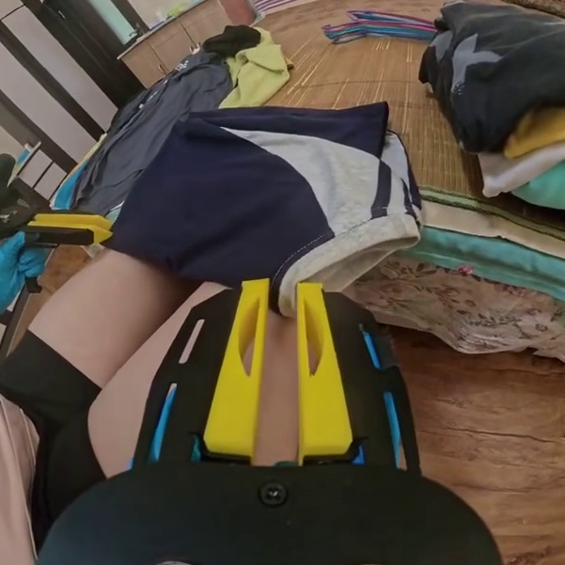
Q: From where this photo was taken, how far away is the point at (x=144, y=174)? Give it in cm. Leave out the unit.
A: 37.7
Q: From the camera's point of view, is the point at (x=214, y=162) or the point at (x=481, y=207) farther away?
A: point at (x=214, y=162)
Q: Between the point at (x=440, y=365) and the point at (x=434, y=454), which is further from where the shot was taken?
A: point at (x=440, y=365)
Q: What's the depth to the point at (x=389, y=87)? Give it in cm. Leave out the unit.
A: 34.9
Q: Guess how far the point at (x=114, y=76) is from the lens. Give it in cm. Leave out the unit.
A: 197.6
